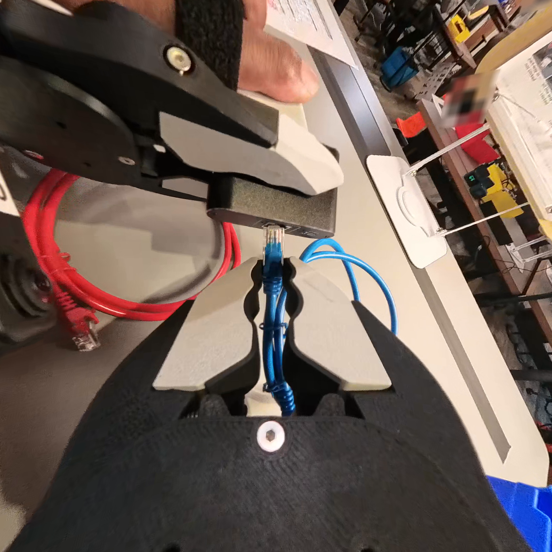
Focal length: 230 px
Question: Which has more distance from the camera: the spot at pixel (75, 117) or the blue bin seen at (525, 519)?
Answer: The blue bin seen at (525, 519).

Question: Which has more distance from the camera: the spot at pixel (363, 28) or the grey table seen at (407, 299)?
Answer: The spot at pixel (363, 28).

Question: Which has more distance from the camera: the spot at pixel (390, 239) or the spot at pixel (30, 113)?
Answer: The spot at pixel (390, 239).

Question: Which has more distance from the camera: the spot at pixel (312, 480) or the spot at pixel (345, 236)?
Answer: The spot at pixel (345, 236).

